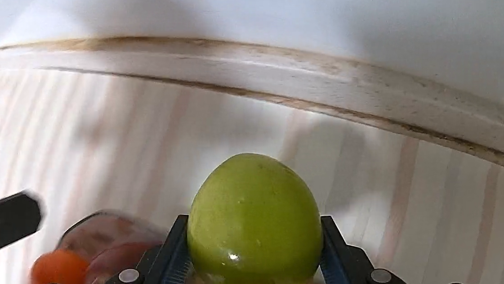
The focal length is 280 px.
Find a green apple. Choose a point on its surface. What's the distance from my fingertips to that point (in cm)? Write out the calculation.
Where the fingertips would meet: at (256, 227), depth ~ 12.9 cm
Green apple: at (254, 219), depth ~ 9.0 cm
Ahead = object depth - fingertip depth = 9.0 - 12.9 = -3.9 cm
Right of the fingertips ~ -0.1 cm
Down from the fingertips ~ -1.4 cm
Distance = sqrt(ahead**2 + right**2 + down**2) = sqrt((-3.9)**2 + (-0.1)**2 + (-1.4)**2) = 4.1 cm
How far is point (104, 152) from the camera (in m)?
0.24
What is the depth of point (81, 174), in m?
0.24
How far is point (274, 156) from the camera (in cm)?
21.3
